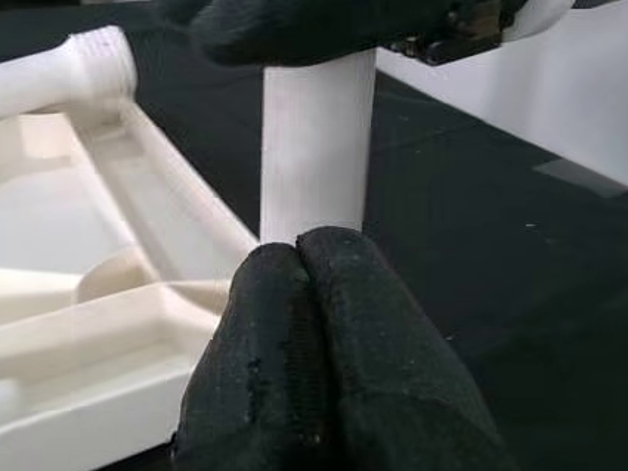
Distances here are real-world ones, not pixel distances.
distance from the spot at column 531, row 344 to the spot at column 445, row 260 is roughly 7.1 centimeters
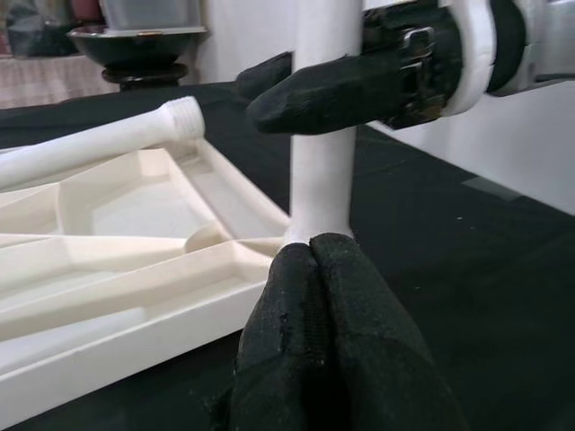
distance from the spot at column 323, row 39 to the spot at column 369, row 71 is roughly 2.9 centimeters
